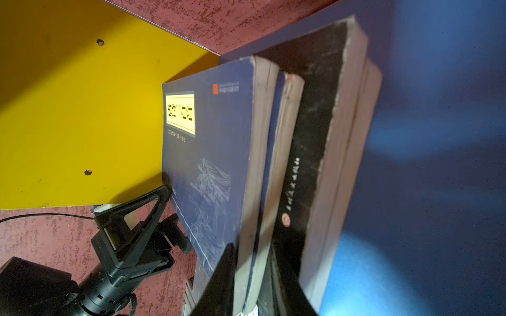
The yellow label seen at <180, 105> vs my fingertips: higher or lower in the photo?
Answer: higher
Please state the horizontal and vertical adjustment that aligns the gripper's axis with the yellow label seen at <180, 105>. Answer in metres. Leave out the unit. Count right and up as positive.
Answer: (-0.06, 0.05)
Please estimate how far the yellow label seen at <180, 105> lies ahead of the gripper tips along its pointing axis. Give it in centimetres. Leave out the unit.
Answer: 11
